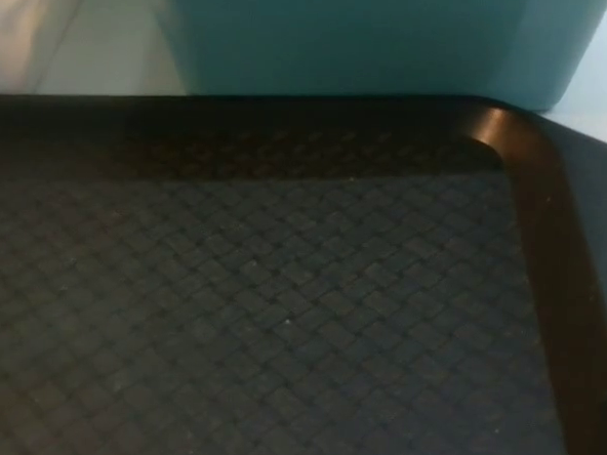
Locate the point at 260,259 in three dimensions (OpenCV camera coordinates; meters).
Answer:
(-0.016, 0.012, 0.345)

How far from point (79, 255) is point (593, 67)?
26.2 centimetres

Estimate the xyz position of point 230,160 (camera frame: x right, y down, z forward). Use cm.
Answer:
(-3.1, -2.8, 39.3)

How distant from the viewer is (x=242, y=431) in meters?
0.284

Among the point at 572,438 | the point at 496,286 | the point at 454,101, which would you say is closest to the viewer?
the point at 572,438

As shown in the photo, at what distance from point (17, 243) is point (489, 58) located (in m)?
0.208

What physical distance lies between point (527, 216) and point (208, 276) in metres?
0.122

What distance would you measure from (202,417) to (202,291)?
0.057m

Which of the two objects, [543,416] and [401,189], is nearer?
[543,416]

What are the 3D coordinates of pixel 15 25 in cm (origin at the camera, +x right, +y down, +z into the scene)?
(-12.2, -8.6, 39.9)

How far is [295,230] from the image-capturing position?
357 mm

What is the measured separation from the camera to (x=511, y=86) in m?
0.413

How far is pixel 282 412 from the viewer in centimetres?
28.9

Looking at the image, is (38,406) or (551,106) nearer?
(38,406)

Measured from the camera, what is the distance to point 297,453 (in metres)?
0.277

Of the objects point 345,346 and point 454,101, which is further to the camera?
point 454,101

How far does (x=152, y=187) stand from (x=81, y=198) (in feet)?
0.093

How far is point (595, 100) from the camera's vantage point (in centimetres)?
42.7

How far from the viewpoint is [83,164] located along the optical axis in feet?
1.291

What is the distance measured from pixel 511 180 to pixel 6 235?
0.656 feet

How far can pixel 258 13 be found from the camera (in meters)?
0.376

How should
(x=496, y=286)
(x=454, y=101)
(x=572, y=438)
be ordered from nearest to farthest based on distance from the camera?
1. (x=572, y=438)
2. (x=496, y=286)
3. (x=454, y=101)

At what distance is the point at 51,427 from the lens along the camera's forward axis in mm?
288
